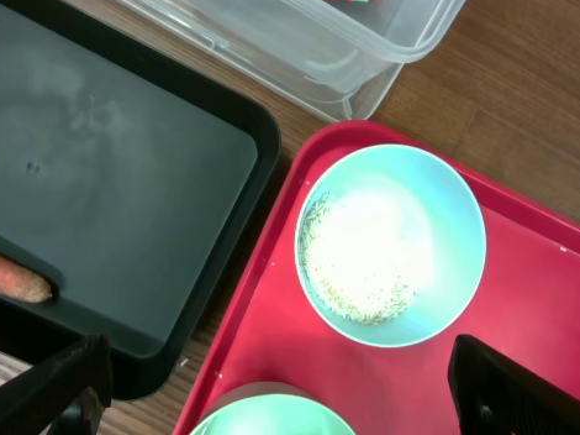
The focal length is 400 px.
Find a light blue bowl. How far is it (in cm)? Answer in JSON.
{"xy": [396, 169], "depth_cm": 25.9}
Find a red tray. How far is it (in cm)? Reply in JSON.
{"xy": [571, 309], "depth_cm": 30.4}
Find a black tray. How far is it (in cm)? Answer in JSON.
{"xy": [91, 164], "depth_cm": 25.5}
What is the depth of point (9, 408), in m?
0.062
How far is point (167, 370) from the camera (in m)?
0.235
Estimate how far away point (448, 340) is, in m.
0.290
